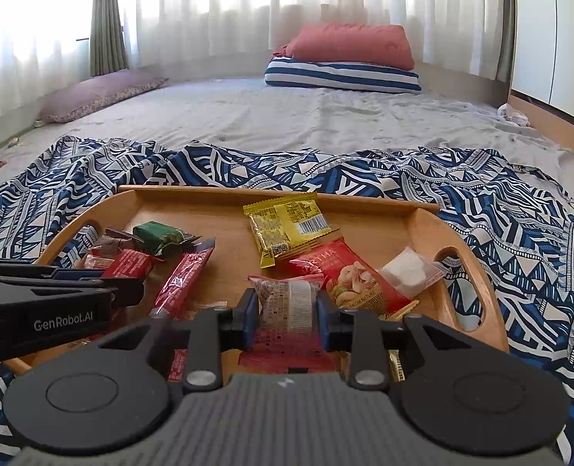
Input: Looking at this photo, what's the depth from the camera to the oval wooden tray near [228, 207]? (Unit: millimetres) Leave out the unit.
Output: 302
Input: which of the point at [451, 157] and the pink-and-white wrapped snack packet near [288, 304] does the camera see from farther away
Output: point at [451, 157]
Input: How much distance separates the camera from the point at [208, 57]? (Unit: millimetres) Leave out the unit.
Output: 1340
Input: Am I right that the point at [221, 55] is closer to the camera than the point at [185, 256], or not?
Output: No
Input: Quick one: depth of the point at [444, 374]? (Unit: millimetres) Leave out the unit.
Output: 53
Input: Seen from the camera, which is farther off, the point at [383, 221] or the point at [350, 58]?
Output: point at [350, 58]
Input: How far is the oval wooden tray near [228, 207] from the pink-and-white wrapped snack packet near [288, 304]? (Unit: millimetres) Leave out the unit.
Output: 191
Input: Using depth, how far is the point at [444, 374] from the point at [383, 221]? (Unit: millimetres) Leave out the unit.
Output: 250
